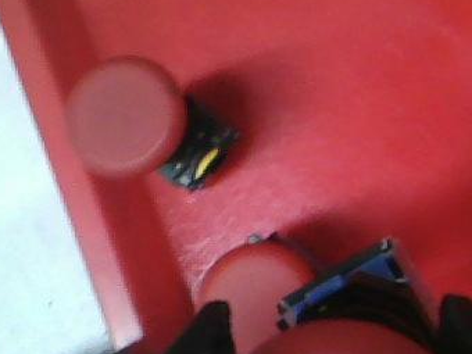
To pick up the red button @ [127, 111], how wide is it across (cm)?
~3.7 centimeters
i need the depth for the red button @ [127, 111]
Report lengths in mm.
~214 millimeters
